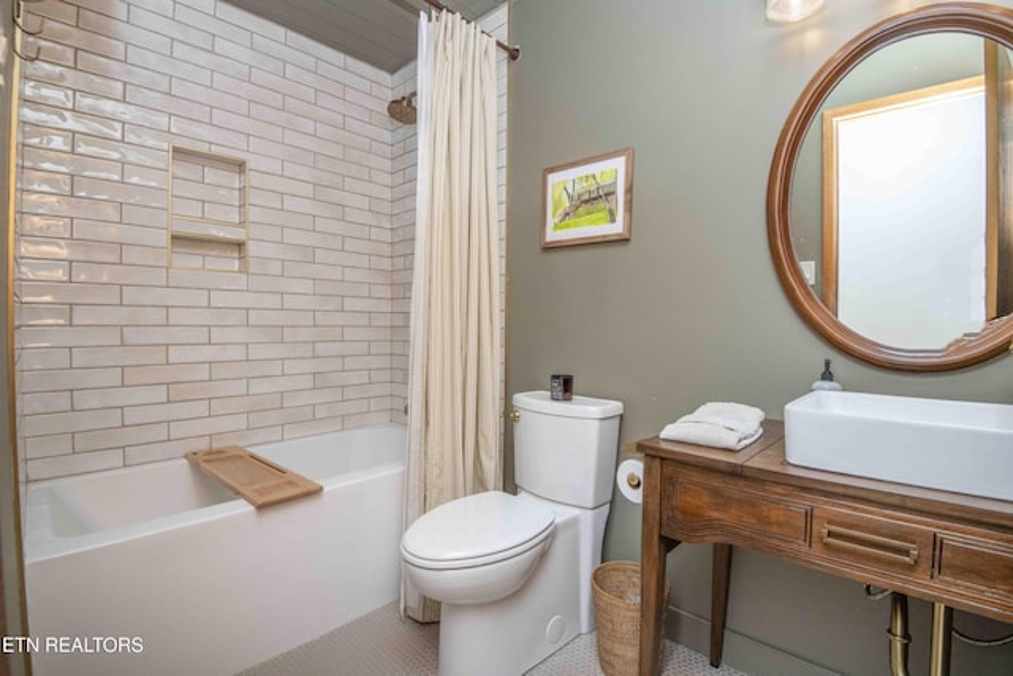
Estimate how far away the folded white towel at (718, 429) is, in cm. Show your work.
Endpoints: (669, 423), (759, 437)
True span ≈ 23.0 cm
Span in the image = sqrt((759 - 669)^2 + (437 - 423)^2) = 91 px
Focal length ≈ 480 px
Distance = focal length * true span / span in the image = 480 * 23.0 / 91 = 121.3 cm
